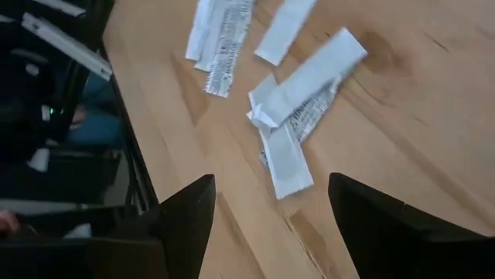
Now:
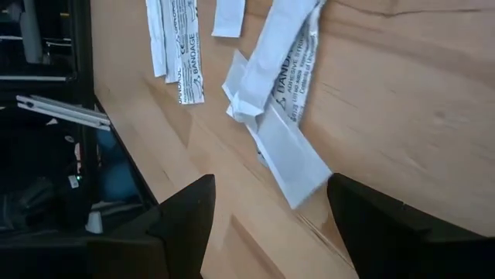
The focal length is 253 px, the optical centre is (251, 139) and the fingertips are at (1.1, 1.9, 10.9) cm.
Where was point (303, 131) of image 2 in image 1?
[303, 150]
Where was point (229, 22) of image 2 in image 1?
[273, 50]
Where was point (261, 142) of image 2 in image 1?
[267, 146]
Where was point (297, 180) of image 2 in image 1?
[288, 181]
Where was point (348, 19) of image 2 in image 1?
[357, 93]
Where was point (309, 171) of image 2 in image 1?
[299, 178]
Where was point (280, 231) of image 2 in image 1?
[258, 213]
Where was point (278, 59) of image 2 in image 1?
[302, 95]
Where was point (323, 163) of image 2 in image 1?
[310, 176]
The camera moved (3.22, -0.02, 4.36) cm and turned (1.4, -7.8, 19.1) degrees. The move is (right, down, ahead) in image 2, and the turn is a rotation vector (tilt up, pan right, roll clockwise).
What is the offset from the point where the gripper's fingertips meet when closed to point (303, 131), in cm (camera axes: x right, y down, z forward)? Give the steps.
Same point in image 1: (303, 150)
Lens distortion: small
Without the rotation = (303, 150) rotated by (-1.4, 7.8, -19.1) degrees = (341, 132)
Disparity in x = 341 − 303 = 38 px
Pixels from centre = 341 − 251 = 90 px
Depth = (focal length × move right − pixels from centre × move ahead) / disparity = (253 × 3.22 − 90 × 4.36) / 38 = (814.66 − 392.4) / 38 = 422.26 / 38 = 11.1 cm
Right of the camera = (x − centre x) × depth / focal length = (303 − 251) × 11.1 / 253 = 2.3 cm
Down from the camera = (y − centre y) × depth / focal length = (131 − 139) × 11.1 / 253 = -0.4 cm
From the fingertips = (right, down, depth) − fingertips = (2.3, -0.4, 11.1) − (1.1, 1.9, 10.9) = (1.2, -2.3, 0.2) cm
Between the fingers? no
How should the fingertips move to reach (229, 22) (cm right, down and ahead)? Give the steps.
Same point in image 1: (273, 50)
Lens distortion: small
Without the rotation = (273, 50) rotated by (-1.4, 7.8, -19.1) degrees = (278, 48)
Disparity in x = 278 − 229 = 49 px
Pixels from centre = 278 − 251 = 27 px
Depth = (focal length × move right − pixels from centre × move ahead) / disparity = (253 × 3.22 − 27 × 4.36) / 49 = (814.66 − 117.72) / 49 = 696.94 / 49 = 14.2 cm
Right of the camera = (x − centre x) × depth / focal length = (229 − 251) × 14.2 / 253 = -1.2 cm
Down from the camera = (y − centre y) × depth / focal length = (22 − 139) × 14.2 / 253 = -6.6 cm
From the fingertips = (right, down, depth) − fingertips = (-1.2, -6.6, 14.2) − (1.1, 1.9, 10.9) = (-2.3, -8.5, 3.3) cm
Between the fingers? no
